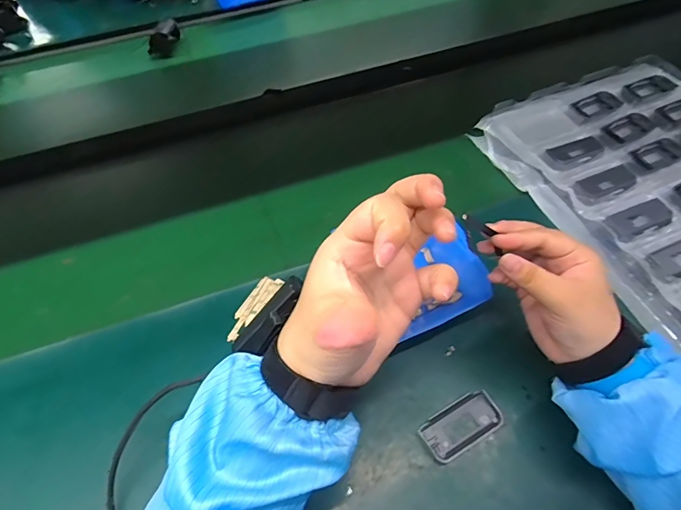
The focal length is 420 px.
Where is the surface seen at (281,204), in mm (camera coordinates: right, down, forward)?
(-80, -69, 569)

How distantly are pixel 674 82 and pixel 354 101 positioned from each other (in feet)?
1.497

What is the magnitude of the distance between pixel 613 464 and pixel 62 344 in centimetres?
52.8

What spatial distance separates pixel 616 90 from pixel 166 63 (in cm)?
74.6

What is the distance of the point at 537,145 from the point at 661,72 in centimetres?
25.5

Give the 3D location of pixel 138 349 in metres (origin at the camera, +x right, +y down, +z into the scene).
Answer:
(-0.213, 0.099, 0.441)

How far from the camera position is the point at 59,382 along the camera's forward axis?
0.426 m

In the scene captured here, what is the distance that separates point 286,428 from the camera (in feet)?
0.821

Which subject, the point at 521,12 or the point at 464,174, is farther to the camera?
the point at 521,12

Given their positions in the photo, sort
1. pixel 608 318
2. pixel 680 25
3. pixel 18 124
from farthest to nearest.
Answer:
1. pixel 18 124
2. pixel 680 25
3. pixel 608 318

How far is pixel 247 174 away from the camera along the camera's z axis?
2.525 ft

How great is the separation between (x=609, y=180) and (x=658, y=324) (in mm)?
185

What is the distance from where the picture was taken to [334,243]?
0.243 meters

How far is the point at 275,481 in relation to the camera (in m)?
0.258

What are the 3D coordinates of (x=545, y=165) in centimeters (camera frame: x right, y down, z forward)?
(25.7, -11.3, 53.8)

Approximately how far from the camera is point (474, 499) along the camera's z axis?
0.358 m

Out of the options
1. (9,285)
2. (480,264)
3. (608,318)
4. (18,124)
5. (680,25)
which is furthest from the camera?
(18,124)

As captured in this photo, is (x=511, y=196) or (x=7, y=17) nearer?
(x=511, y=196)

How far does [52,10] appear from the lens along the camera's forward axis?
99.1 centimetres

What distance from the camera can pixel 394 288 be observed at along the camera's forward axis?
26.8 centimetres

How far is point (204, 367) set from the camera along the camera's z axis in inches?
17.22

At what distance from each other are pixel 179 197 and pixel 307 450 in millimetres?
655
